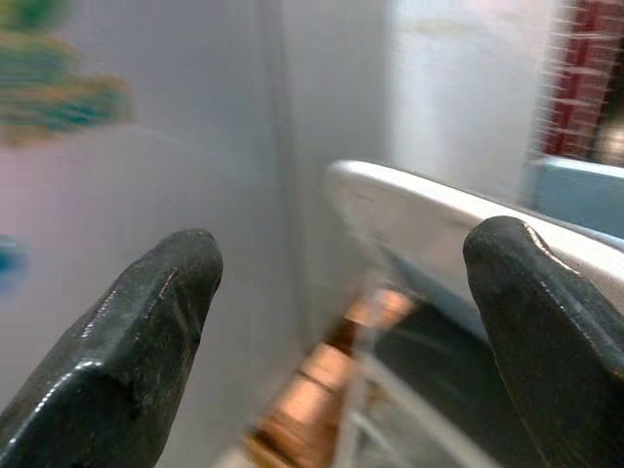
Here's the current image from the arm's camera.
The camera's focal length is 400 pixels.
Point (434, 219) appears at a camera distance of 29.1 cm.
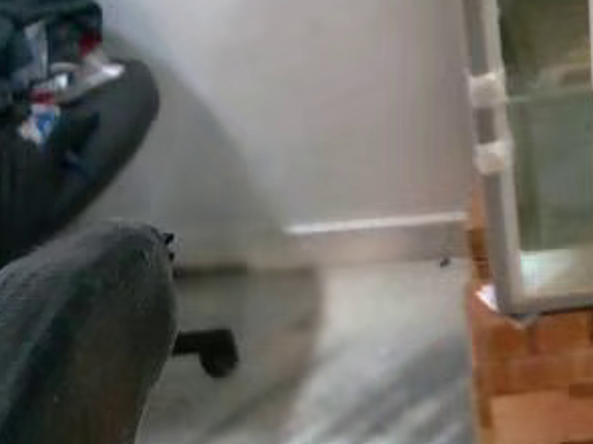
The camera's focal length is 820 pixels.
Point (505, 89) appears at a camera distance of 82.3 cm.
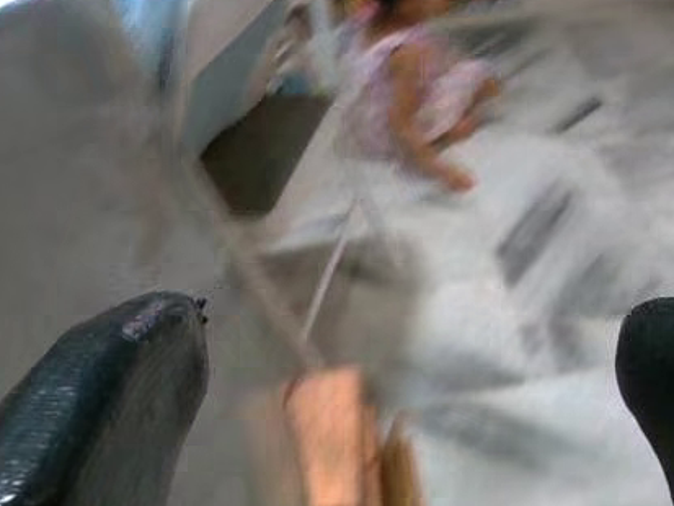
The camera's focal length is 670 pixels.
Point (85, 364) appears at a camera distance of 7.1 cm.
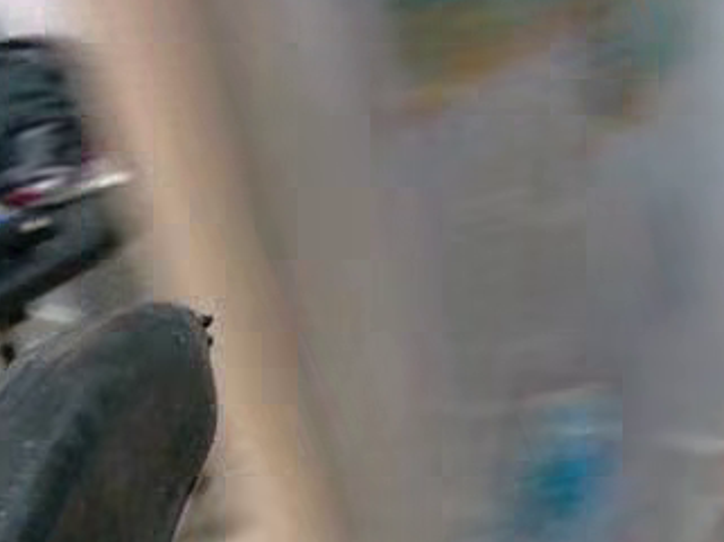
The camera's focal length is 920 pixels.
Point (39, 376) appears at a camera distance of 7.6 cm.
